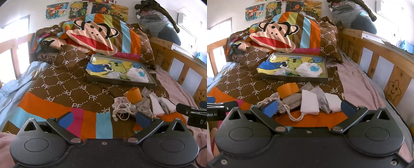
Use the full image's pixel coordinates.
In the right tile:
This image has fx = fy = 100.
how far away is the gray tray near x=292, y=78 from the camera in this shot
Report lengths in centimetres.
about 45.1 cm
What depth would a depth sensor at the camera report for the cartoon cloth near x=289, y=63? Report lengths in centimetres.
about 60.6 cm
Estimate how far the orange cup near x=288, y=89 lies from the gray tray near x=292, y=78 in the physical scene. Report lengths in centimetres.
about 13.4 cm
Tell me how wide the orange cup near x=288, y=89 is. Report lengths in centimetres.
about 4.2 cm
